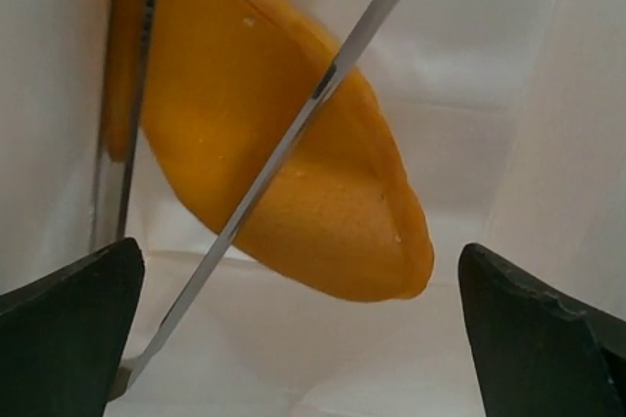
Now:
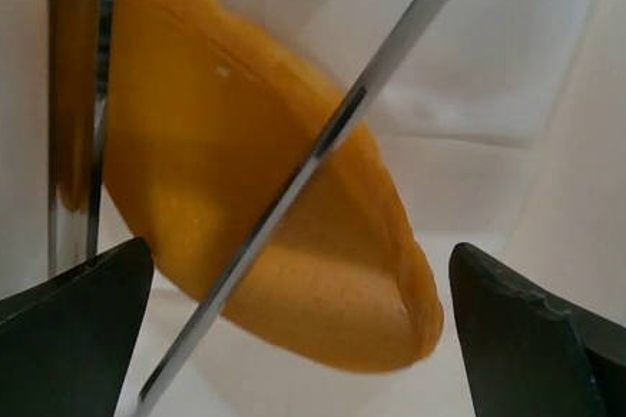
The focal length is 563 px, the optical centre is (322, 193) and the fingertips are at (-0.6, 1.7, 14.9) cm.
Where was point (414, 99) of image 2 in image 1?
[413, 68]
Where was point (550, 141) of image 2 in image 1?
[527, 116]
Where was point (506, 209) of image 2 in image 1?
[492, 175]
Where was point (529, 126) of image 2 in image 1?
[509, 102]
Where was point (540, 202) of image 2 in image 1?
[521, 169]
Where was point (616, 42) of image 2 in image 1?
[579, 31]
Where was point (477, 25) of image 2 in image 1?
[464, 6]
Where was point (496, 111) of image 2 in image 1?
[482, 86]
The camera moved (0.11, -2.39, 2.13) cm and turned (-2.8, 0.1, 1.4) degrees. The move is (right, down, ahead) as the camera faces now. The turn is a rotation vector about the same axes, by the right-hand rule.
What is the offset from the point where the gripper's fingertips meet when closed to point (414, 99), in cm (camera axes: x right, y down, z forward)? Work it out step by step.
In image 1: (413, 68)
Lens distortion: small
With the camera's turn undone = (413, 68) rotated by (2.8, -0.1, -1.4) degrees = (410, 37)
Disparity in y = 37 − 99 = -62 px
Pixels from centre = 37 − 193 = -156 px
Depth = (focal length × move down − pixels from centre × move ahead) ÷ disparity = (563 × (-2.39) − (-156) × 2.13) ÷ (-62) = (-1345.57 − (-332.28)) ÷ (-62) = -1013.29 ÷ (-62) = 16.3 cm
Right of the camera = (x − centre x) × depth ÷ focal length = (414 − 322) × 16.3 ÷ 563 = 2.7 cm
Down from the camera = (y − centre y) × depth ÷ focal length = (99 − 193) × 16.3 ÷ 563 = -2.7 cm
Offset = (right, down, depth) − fingertips = (2.7, -2.7, 16.3) − (-0.6, 1.7, 14.9) = (3.3, -4.4, 1.4) cm
Between the fingers? no
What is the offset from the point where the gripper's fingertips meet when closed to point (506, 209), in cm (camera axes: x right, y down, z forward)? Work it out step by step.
In image 1: (492, 175)
Lens distortion: small
With the camera's turn undone = (492, 175) rotated by (2.8, -0.1, -1.4) degrees = (491, 143)
Disparity in y = 143 − 209 = -66 px
Pixels from centre = 143 − 193 = -50 px
Depth = (focal length × move down − pixels from centre × move ahead) ÷ disparity = (563 × (-2.39) − (-50) × 2.13) ÷ (-66) = (-1345.57 − (-106.5)) ÷ (-66) = -1239.07 ÷ (-66) = 18.8 cm
Right of the camera = (x − centre x) × depth ÷ focal length = (506 − 322) × 18.8 ÷ 563 = 6.1 cm
Down from the camera = (y − centre y) × depth ÷ focal length = (209 − 193) × 18.8 ÷ 563 = 0.5 cm
Offset = (right, down, depth) − fingertips = (6.1, 0.5, 18.8) − (-0.6, 1.7, 14.9) = (6.7, -1.2, 3.9) cm
Between the fingers? no
